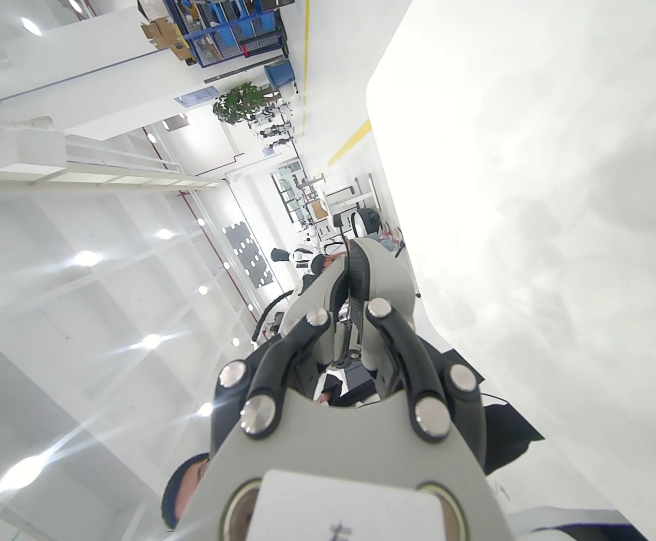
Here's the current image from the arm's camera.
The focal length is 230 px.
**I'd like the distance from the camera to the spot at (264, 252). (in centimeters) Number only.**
680.2

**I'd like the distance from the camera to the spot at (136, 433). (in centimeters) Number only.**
372.6

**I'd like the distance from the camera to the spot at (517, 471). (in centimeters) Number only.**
185.8

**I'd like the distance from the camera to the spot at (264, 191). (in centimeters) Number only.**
657.4

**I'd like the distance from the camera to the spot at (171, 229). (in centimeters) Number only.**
546.3

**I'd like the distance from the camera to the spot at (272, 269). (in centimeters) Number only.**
676.7

